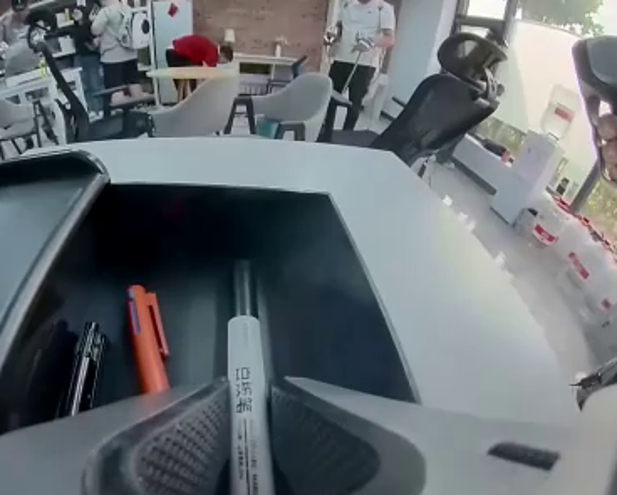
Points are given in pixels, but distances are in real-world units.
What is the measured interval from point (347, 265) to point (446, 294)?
0.414 feet

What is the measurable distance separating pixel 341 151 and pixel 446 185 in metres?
2.85

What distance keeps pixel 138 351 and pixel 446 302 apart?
0.674ft

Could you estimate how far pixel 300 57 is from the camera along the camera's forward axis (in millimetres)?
3418

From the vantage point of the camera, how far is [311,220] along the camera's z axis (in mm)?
146

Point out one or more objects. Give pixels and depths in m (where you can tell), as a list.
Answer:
- orange pen [143,338]: 0.094 m
- box [332,287]: 0.121 m
- window [534,19]
- white marker [243,338]

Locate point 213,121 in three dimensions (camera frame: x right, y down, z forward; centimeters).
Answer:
(-41.6, -59.5, 105.1)

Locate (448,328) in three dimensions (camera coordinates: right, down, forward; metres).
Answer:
(0.100, 0.055, 0.171)

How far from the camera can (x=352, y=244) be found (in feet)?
0.38

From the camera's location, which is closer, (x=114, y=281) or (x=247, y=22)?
(x=114, y=281)

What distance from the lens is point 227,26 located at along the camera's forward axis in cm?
301.0

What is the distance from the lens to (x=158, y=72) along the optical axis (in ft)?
3.84

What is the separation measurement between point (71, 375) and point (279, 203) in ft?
0.43

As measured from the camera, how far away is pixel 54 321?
0.06 m

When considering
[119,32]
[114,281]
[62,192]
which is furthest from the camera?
[119,32]

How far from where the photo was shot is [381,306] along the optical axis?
0.09 m

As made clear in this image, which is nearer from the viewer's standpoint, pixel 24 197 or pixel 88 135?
pixel 24 197

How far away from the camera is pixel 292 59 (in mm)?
3529
